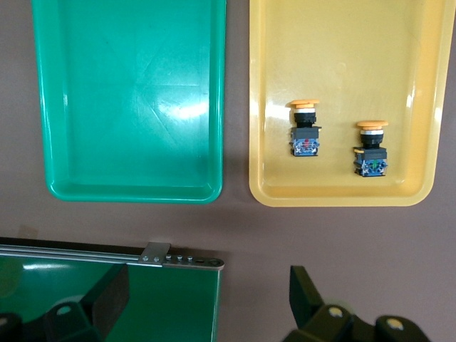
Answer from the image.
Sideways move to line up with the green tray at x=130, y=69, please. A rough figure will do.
Best guess: 0.13 m left.
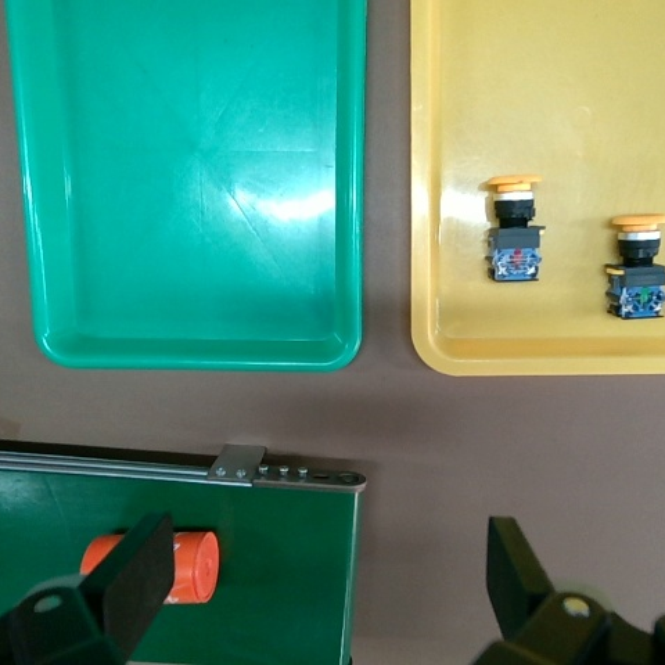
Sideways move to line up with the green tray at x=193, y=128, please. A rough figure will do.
Best guess: 0.12 m left.
